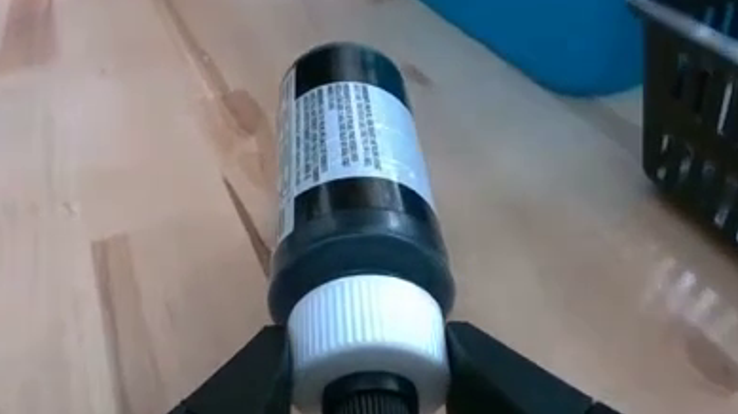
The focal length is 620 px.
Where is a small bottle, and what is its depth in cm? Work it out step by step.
Position in the image: (359, 274)
Opposite edges: (276, 320), (450, 279)
Span in pixels = sqrt((450 - 276)**2 + (320 - 279)**2) = 179 px
True span ~ 3.1 cm
Distance = focal length * true span / span in pixels = 620 * 3.1 / 179 = 10.7 cm
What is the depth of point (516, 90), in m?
0.224
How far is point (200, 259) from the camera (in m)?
0.172
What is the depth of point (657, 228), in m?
0.168
